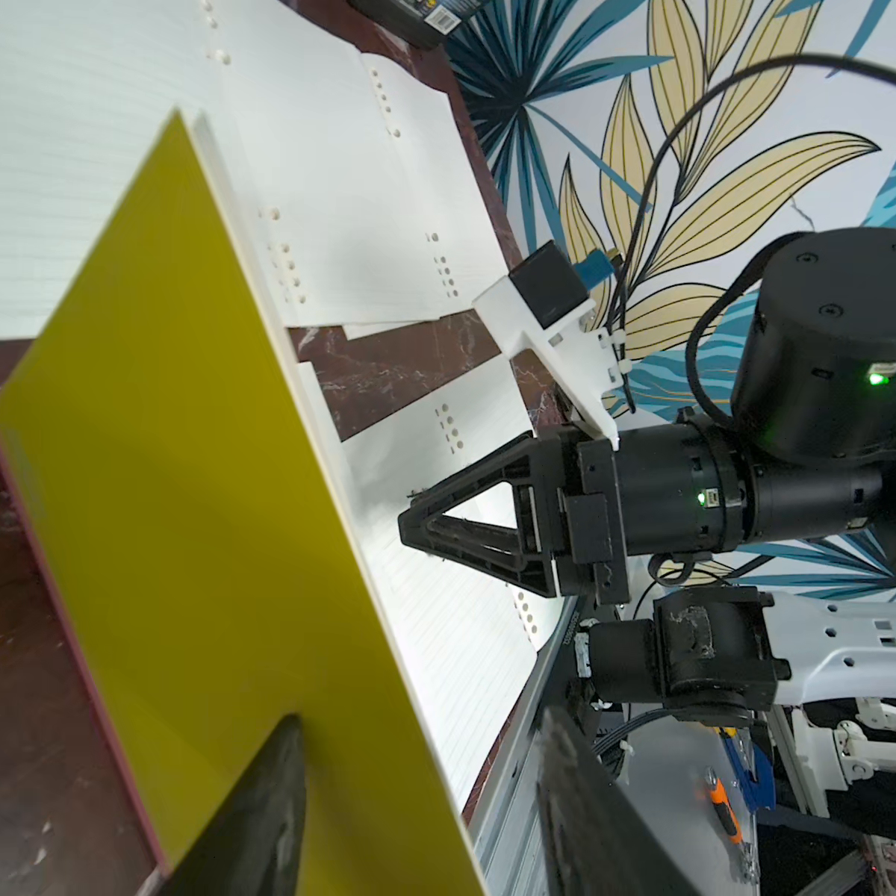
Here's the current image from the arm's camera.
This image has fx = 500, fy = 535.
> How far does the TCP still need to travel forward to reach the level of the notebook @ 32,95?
Approximately 17.4 cm.
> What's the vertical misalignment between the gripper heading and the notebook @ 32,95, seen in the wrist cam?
Up: 11.5 cm.
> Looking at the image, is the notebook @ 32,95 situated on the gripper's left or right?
Left.
